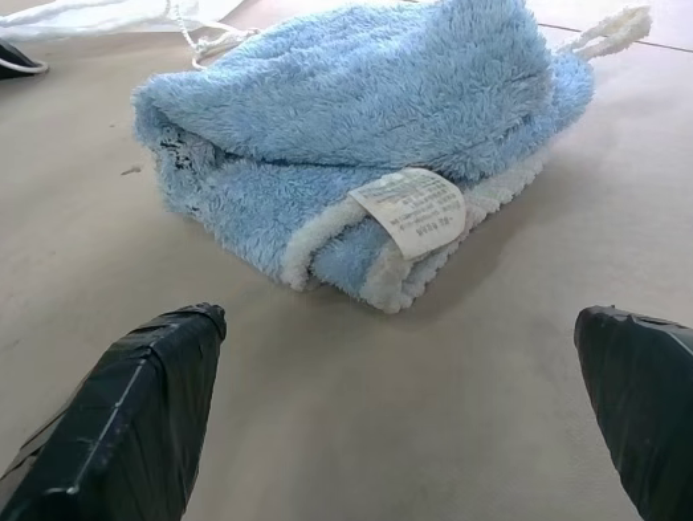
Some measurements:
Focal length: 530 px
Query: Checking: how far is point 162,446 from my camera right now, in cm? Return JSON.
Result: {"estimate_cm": 6.9}
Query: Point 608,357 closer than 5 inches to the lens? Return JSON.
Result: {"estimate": true}
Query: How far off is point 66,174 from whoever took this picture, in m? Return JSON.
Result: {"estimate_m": 0.222}
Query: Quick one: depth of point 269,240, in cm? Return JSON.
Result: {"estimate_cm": 14.7}
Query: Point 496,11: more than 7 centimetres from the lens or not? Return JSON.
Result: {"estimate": true}
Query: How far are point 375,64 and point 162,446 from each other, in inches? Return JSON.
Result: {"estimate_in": 4.7}
